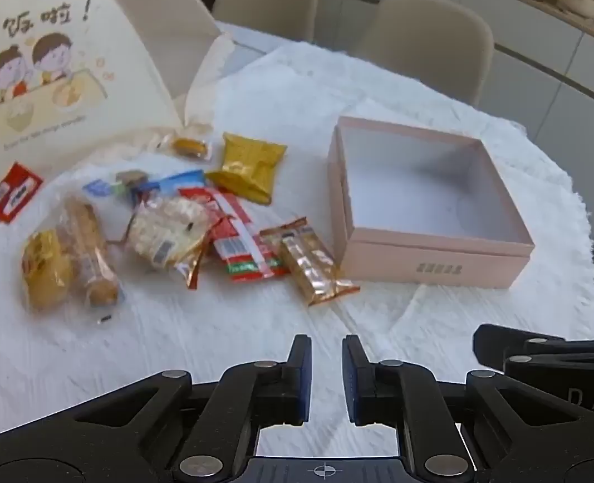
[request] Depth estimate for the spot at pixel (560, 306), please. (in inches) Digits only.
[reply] 16.4
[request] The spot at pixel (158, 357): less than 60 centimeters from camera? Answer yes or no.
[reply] Yes.
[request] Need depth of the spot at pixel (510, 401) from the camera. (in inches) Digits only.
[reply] 3.2
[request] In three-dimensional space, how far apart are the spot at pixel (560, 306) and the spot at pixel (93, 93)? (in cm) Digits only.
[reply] 64.0
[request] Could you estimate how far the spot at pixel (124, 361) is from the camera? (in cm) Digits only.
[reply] 32.3
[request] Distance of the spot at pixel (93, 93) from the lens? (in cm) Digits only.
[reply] 47.4
